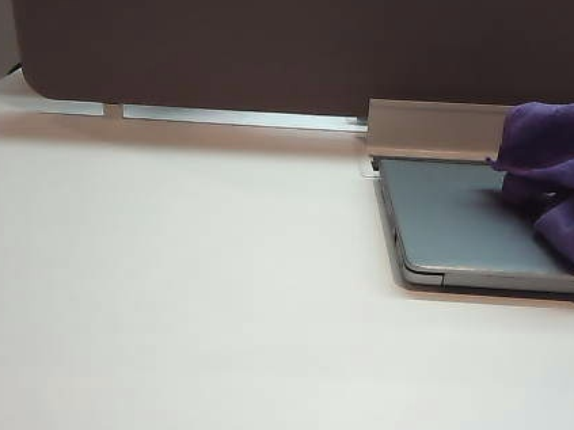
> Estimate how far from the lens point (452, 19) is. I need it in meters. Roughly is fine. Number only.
0.71
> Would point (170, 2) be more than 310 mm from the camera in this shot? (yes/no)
Yes.
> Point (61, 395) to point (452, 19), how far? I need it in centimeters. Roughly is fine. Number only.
58
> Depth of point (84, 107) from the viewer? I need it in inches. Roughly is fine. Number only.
32
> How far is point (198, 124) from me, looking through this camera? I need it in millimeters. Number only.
786
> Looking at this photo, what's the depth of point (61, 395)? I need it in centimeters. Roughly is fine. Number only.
33
